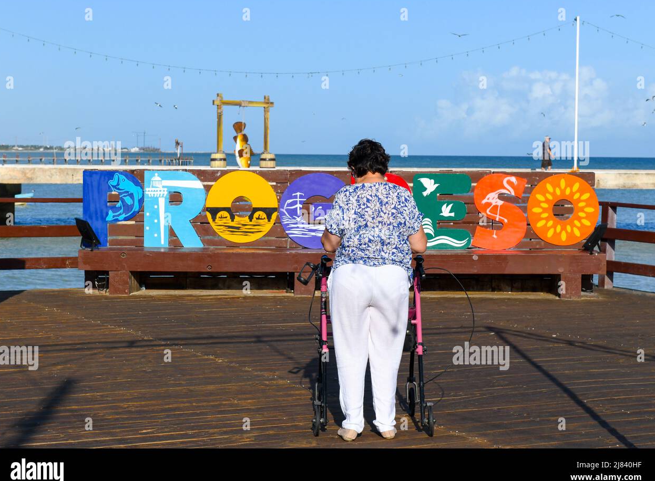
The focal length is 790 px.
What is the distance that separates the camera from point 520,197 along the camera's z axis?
1080 cm

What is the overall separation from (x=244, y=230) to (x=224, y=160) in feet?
76.0

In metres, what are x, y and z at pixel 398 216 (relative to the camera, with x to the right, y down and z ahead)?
(0.42, -0.14, 4.66)

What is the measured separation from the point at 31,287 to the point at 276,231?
35.1 ft

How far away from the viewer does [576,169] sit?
3425 cm

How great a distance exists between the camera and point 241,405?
546 centimetres

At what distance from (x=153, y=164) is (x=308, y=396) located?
62.8 m

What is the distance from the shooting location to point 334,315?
15.4 ft

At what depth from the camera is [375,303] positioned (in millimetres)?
4624

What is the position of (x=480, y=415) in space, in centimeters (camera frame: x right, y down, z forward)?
(102, 116, 529)

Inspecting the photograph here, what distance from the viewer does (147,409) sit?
5336mm

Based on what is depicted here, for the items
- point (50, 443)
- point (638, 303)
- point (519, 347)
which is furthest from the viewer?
point (638, 303)

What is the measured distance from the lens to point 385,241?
4.65 metres

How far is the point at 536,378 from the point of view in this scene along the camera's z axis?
247 inches

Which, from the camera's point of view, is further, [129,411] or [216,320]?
[216,320]

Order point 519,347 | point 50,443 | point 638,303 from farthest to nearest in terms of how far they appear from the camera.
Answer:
point 638,303
point 519,347
point 50,443

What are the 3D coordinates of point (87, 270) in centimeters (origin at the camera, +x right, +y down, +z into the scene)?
(-317, 40, 1048)

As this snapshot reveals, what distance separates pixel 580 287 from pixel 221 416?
643 centimetres

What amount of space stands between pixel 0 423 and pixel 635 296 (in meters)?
8.30

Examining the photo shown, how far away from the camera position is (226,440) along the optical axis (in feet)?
15.4

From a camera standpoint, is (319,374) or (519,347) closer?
(319,374)

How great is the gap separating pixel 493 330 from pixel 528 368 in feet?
5.25
